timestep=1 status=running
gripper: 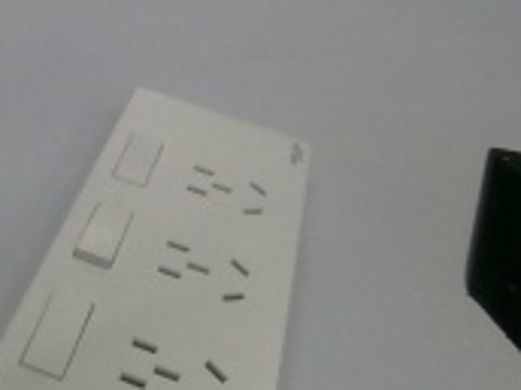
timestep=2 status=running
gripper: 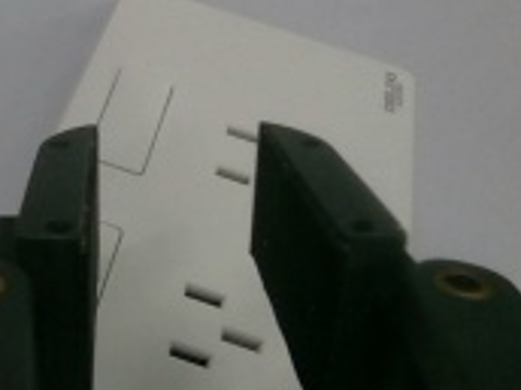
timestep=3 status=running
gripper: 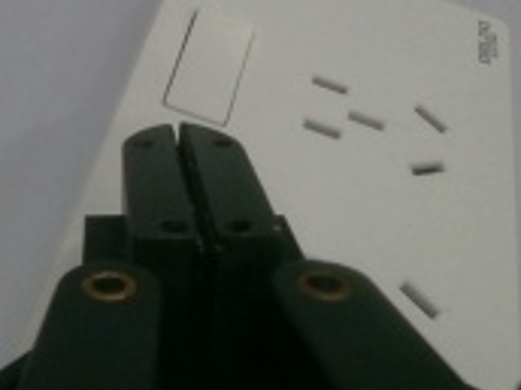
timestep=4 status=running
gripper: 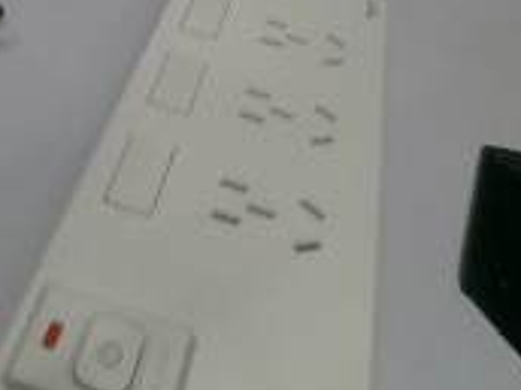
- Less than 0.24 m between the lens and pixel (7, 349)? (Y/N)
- Y
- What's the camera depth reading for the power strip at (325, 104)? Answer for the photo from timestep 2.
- ~0.174 m
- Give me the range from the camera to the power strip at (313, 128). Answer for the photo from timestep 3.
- ~0.142 m
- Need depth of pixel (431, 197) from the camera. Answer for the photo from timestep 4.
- ~0.253 m
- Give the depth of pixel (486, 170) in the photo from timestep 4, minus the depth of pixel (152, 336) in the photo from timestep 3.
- 0.037 m
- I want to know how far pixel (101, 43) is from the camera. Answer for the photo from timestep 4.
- ~0.257 m
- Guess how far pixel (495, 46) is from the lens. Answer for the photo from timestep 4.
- ~0.334 m
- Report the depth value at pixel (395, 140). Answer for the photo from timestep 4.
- ~0.268 m
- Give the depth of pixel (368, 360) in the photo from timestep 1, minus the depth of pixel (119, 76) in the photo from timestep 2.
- 0.107 m
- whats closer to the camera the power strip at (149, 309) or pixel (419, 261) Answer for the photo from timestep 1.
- the power strip at (149, 309)
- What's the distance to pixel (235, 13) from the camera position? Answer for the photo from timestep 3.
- ~0.152 m
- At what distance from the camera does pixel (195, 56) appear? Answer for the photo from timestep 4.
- ~0.229 m
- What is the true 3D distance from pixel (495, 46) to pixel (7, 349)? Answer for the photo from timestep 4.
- ~0.273 m
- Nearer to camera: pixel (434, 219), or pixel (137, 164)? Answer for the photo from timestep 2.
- pixel (137, 164)
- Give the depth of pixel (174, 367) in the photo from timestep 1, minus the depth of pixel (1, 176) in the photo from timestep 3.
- 0.066 m
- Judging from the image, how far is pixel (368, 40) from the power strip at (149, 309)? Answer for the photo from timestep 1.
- ~0.286 m
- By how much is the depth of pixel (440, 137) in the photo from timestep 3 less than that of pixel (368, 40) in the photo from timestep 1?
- 0.292 m
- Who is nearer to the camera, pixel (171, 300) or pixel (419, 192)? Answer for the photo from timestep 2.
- pixel (171, 300)
